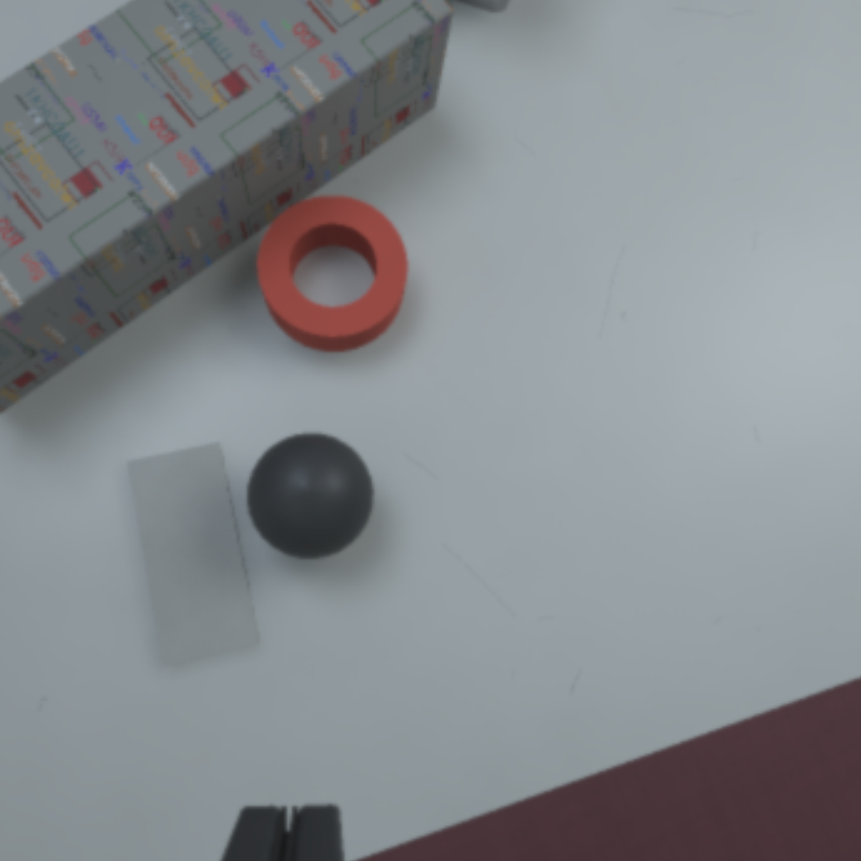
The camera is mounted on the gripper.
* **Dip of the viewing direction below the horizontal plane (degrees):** 77°
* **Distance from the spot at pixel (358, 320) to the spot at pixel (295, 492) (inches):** 3 in
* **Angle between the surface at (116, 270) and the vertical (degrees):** 0°
